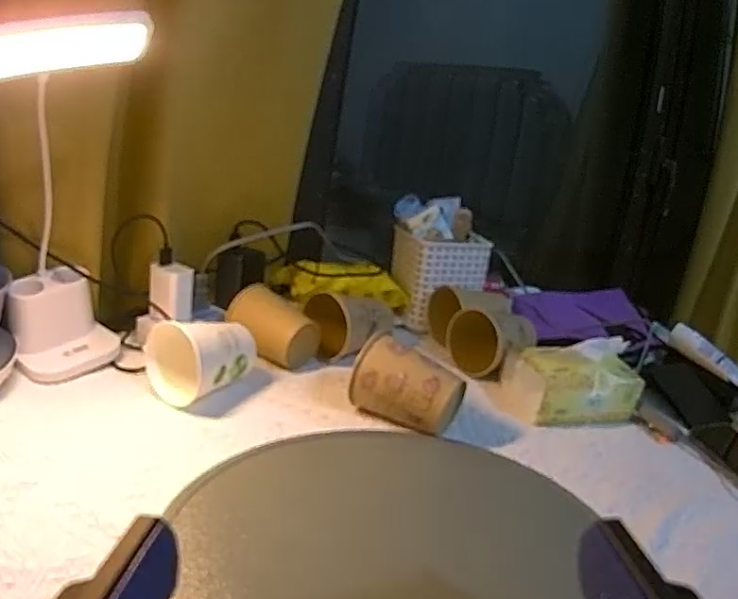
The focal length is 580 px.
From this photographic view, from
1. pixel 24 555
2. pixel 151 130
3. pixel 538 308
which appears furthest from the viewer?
pixel 538 308

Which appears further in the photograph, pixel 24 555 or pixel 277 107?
pixel 277 107

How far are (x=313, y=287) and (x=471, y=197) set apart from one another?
510mm

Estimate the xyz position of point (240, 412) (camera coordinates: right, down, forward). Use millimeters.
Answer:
(-111, 96, 481)

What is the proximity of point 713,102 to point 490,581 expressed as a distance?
1208mm

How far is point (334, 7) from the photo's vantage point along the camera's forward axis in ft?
1.887

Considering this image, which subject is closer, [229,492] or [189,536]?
[189,536]

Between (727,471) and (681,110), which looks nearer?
(727,471)

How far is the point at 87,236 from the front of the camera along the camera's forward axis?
532 mm

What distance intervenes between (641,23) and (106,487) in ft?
4.515

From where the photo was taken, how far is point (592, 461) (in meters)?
0.471

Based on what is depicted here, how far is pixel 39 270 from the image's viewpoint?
50.6cm

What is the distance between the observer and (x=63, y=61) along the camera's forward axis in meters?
0.352

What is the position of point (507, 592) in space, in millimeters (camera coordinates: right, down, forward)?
(84, 173, 306)

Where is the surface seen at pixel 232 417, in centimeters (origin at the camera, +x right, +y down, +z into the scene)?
(-11.6, 9.8, 47.2)

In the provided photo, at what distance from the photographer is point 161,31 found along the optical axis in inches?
19.99

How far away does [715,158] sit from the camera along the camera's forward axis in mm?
1071

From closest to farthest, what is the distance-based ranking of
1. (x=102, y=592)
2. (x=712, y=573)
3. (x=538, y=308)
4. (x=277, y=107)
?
(x=102, y=592), (x=712, y=573), (x=277, y=107), (x=538, y=308)

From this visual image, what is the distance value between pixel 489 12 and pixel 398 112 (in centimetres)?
28.7

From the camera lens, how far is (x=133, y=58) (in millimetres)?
393

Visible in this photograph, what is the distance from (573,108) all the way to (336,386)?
0.949 meters

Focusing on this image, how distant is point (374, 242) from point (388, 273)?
0.172 m

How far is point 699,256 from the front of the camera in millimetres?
1118
